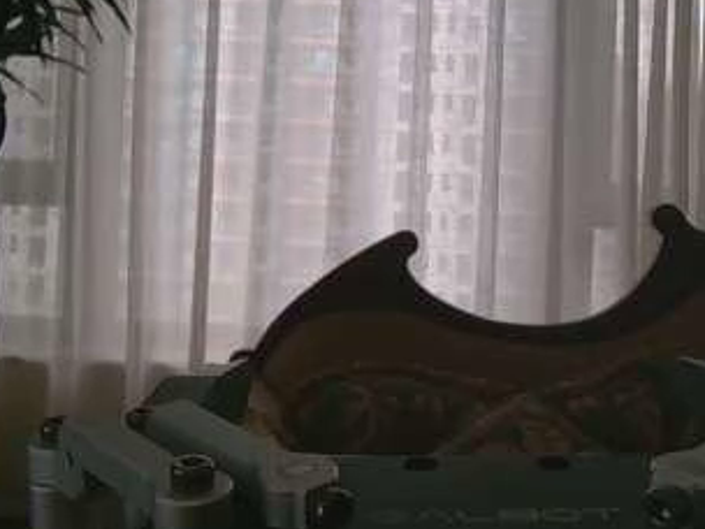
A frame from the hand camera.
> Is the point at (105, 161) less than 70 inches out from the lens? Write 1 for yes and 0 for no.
0
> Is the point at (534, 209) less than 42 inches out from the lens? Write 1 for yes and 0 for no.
0
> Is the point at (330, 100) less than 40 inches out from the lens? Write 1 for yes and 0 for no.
0
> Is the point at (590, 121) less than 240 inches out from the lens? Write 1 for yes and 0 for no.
1
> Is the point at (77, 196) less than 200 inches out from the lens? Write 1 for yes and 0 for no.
1
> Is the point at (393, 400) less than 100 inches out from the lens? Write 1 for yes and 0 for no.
1
